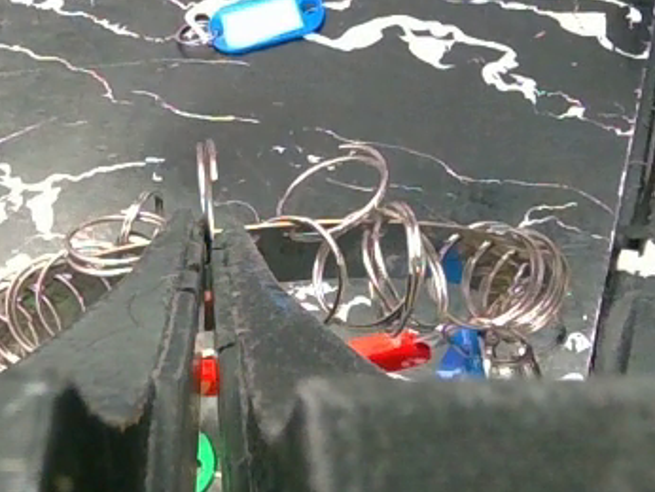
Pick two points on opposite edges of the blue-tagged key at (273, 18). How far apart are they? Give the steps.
Physical size ≈ 4.8 cm
Edge pixels: (210, 34), (322, 6)
Apparent size = √((322 − 210)² + (34 − 6)²) = 115 px
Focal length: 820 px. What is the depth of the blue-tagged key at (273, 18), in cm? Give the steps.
Depth = focal length × physical size ÷ apparent size = 820 × 4.8 ÷ 115 = 34.2 cm
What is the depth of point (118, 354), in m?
0.082
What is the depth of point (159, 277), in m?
0.108
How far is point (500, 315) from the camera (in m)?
0.253
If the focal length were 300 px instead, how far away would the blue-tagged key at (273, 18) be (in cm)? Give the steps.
Depth = focal length × physical size ÷ apparent size = 300 × 4.8 ÷ 115 = 12.5 cm
